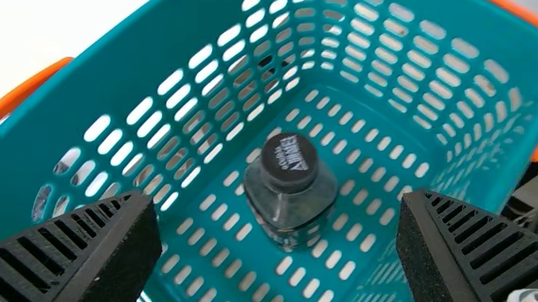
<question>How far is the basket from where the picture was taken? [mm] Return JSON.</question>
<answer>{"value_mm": 390}</answer>
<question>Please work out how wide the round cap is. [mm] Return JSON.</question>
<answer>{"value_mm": 38}</answer>
